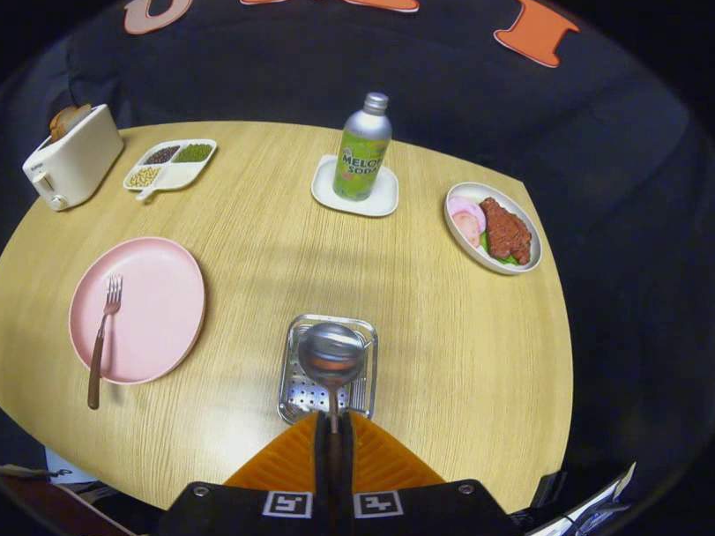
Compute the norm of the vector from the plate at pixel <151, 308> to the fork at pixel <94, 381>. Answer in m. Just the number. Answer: 0.126
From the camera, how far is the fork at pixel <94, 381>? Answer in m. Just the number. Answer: 0.180
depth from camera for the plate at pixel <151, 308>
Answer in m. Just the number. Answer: 0.278
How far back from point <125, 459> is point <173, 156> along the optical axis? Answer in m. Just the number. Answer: 0.232
